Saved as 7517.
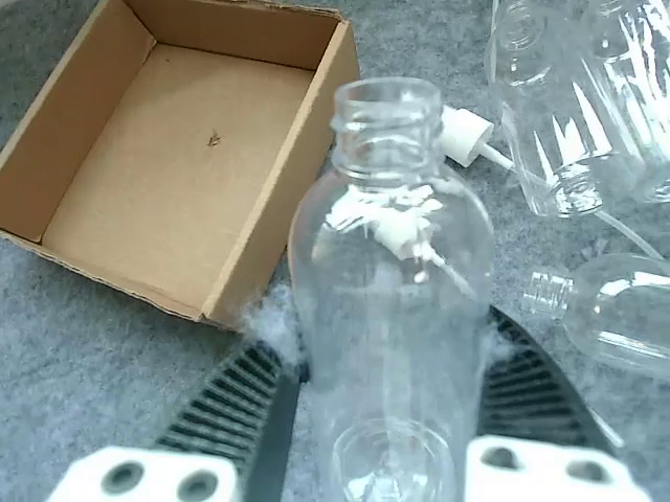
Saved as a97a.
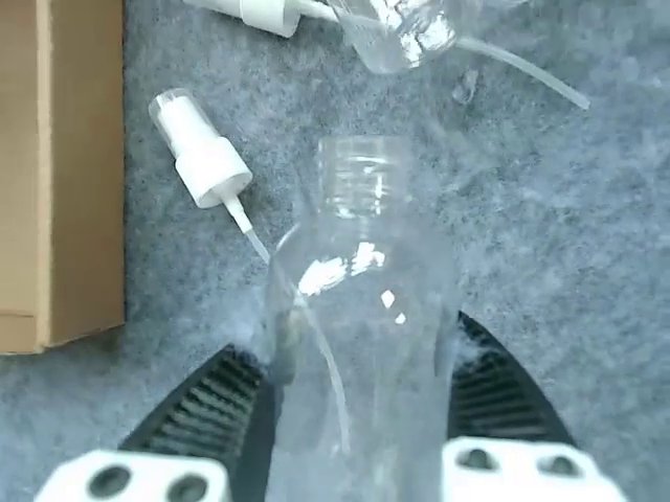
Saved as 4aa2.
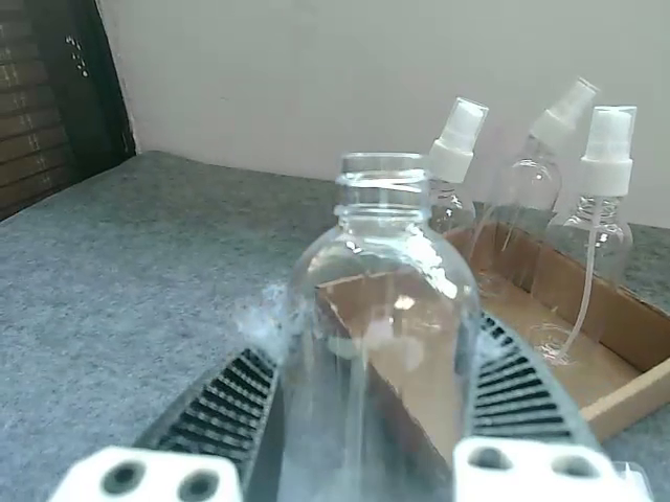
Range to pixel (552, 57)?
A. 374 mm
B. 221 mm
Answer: A. 374 mm
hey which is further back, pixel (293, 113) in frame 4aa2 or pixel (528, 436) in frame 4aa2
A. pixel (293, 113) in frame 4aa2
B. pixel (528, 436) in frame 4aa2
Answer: A. pixel (293, 113) in frame 4aa2
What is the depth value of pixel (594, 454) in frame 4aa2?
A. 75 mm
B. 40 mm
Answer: A. 75 mm
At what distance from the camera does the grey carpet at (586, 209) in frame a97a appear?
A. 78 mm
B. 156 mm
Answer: B. 156 mm
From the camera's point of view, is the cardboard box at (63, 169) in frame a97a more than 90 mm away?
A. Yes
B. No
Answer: A. Yes
